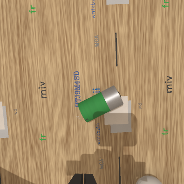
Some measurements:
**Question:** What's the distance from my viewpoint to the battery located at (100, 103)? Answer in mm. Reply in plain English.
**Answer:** From where the picture was taken, the battery located at (100, 103) is about 221mm away.

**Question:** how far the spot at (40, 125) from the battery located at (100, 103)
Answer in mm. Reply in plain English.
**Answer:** From the spot at (40, 125) to the battery located at (100, 103) it is 88mm.

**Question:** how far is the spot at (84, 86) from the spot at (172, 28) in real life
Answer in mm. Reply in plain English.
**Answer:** Straight-line distance, the spot at (172, 28) to the spot at (84, 86): 132mm.

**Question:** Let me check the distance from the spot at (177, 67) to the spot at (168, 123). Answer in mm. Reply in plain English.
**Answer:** The Euclidean distance from the spot at (177, 67) to the spot at (168, 123) measures 74mm.

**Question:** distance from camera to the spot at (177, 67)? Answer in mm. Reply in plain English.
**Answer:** The camera is separated from the spot at (177, 67) by 242mm.

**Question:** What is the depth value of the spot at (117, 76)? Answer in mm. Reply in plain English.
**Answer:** In this image, the depth of the spot at (117, 76) is roughly 243mm.

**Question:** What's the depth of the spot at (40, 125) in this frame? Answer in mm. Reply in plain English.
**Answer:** The spot at (40, 125) lies at roughly 251mm from the camera.

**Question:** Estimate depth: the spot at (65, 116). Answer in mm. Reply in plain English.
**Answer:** In camera coordinates, the spot at (65, 116) has a depth of 249mm.

